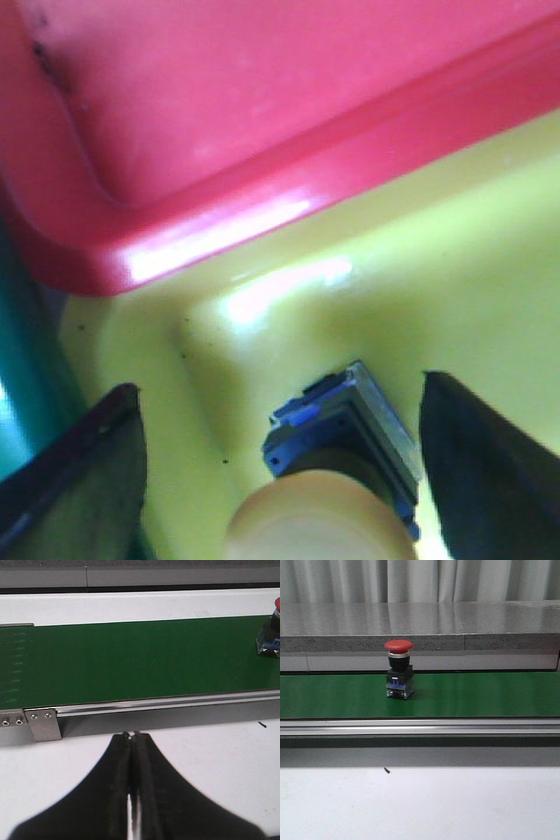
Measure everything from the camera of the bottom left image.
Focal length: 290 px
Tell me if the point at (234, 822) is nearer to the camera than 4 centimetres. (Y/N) N
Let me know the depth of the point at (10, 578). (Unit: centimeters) That's 55.1 centimetres.
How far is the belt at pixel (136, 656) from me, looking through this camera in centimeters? It's about 38.9 centimetres away.
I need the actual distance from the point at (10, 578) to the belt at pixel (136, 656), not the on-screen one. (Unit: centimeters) Estimated: 34.6 centimetres.
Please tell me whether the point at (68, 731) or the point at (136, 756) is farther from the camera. Looks like the point at (68, 731).
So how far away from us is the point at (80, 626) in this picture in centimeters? About 42.0 centimetres.
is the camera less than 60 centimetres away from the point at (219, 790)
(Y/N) Y
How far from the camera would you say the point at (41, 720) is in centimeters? Approximately 33.9 centimetres.
